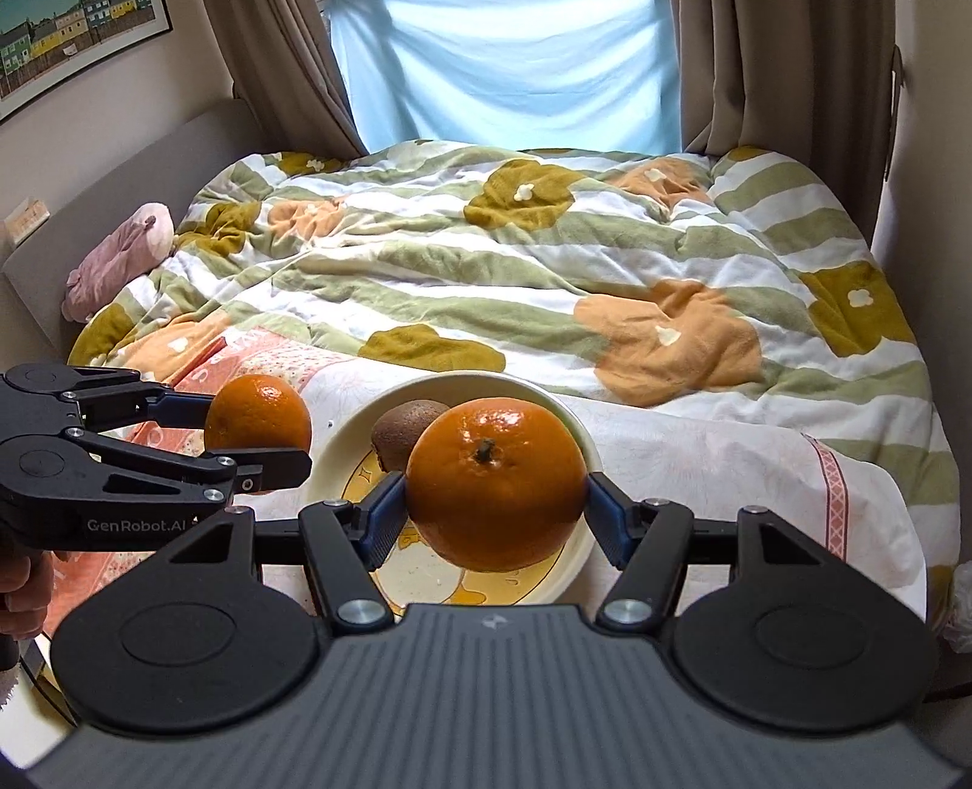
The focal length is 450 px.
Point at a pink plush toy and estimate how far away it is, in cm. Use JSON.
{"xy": [140, 244], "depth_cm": 89.3}
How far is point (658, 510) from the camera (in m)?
0.095
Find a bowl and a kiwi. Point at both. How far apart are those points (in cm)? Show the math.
Bowl: pixel (413, 573), depth ≈ 26.9 cm
Kiwi: pixel (396, 431), depth ≈ 30.1 cm
Gap across the image ≈ 9.1 cm
Depth gap = 30.1 - 26.9 = 3.2 cm
Total distance = sqrt(gap across the image^2 + depth gap^2) = sqrt(9.1^2 + 3.2^2) = 9.6 cm
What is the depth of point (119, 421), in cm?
16.0
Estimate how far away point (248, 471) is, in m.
0.157
